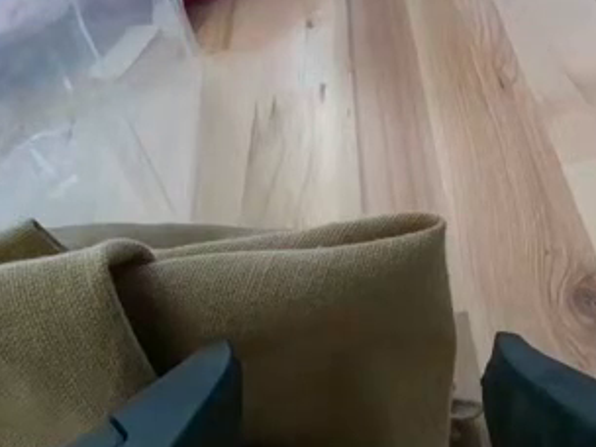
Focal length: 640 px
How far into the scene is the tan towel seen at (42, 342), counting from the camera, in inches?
Around 4.5 in.
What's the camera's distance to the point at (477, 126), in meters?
Around 0.263 m.
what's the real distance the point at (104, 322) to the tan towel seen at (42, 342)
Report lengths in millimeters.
Around 13 mm.
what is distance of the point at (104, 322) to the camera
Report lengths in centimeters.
Around 11.1 cm.
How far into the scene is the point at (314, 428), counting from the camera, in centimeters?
Around 14.2 cm.
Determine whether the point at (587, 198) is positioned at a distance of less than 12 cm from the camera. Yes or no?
No.
